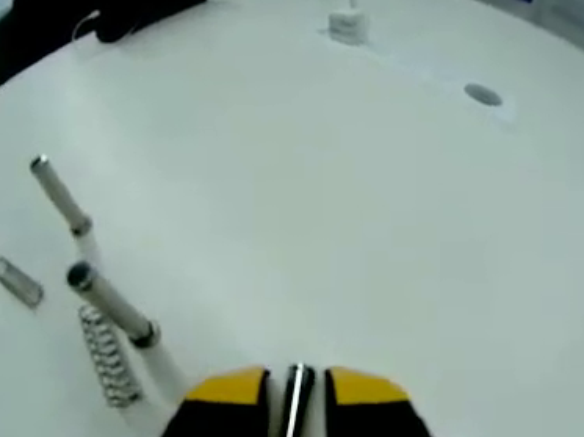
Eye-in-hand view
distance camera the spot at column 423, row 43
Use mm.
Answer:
Approximately 350 mm
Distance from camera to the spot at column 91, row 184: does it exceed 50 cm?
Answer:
No
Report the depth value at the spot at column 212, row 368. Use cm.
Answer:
Approximately 12.8 cm
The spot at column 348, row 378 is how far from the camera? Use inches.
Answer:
Approximately 3.8 in
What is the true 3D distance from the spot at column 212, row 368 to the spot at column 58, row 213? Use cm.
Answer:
Approximately 15.9 cm
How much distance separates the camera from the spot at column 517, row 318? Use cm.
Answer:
Approximately 13.2 cm
